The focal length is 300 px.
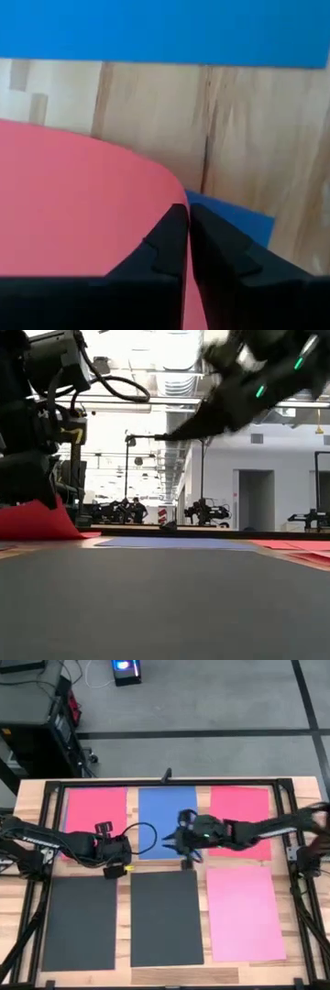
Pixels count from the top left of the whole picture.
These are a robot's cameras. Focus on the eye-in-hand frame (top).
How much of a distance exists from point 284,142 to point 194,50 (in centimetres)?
6.8

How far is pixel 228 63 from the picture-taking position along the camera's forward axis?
152mm

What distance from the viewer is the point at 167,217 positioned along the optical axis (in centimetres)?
9.1

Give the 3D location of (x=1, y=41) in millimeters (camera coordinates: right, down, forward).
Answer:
(-128, -97, 231)

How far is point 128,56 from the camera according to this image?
0.179 meters

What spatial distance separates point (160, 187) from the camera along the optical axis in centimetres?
17.1

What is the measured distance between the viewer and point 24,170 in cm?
22.2

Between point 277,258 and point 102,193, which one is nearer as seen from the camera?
point 277,258

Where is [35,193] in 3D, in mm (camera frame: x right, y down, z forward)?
(-96, 21, 217)

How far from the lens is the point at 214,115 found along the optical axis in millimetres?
156

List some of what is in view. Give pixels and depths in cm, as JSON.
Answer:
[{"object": "lifted red sheet", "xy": [42, 201], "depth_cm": 21.4}]

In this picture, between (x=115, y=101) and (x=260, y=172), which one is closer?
(x=260, y=172)

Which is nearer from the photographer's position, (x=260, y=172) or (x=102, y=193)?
(x=260, y=172)

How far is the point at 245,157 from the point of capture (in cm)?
14.9

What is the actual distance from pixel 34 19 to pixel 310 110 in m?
0.197

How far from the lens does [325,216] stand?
0.134 m

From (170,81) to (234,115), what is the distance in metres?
0.042

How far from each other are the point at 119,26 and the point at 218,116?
0.282 feet
